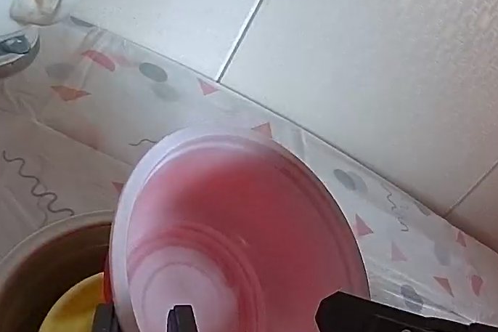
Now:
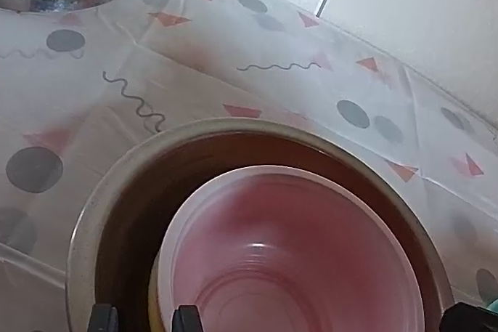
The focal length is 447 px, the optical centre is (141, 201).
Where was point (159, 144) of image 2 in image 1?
[42, 238]
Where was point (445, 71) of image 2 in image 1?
[343, 132]
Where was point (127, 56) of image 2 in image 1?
[27, 133]
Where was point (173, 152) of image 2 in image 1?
[54, 246]
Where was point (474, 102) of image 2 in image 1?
[372, 159]
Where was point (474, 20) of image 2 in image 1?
[373, 84]
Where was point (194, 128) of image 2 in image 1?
[74, 222]
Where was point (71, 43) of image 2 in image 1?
out of view
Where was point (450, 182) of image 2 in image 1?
hidden
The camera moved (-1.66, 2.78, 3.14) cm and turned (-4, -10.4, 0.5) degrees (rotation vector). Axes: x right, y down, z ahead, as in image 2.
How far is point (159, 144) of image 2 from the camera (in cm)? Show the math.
Same point in image 1: (42, 238)
Lens distortion: small
Without the rotation = (42, 238) rotated by (4, 10.4, -0.5) degrees = (125, 207)
Shift in y = 207 - 144 = 63 px
Pixels from centre = 207 - 201 = 6 px
Depth = (focal length * move down - pixels from centre * move ahead) / shift = (447 * 2.78 - 6 * 3.14) / 63 = (1242.66 - 18.84) / 63 = 1223.82 / 63 = 19.4 cm
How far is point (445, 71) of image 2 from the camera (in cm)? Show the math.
Same point in image 1: (343, 132)
Lens distortion: too large to triangulate
Depth by eye: about 40.1 cm
